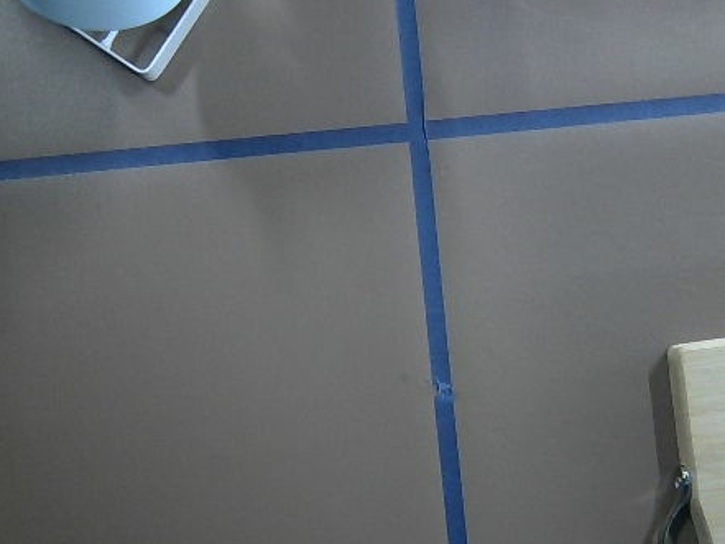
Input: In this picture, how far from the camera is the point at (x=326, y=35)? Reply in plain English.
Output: 40 centimeters.
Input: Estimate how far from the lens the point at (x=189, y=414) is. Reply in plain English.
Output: The depth is 39 centimeters.
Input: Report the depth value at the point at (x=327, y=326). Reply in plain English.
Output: Its depth is about 39 centimeters.
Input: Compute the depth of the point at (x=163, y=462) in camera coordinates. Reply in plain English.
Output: I'd say 39 centimeters.
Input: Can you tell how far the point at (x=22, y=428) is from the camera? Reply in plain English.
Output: Around 39 centimeters.
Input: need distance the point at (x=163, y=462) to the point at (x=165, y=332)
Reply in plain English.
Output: Around 7 centimeters, point to point.
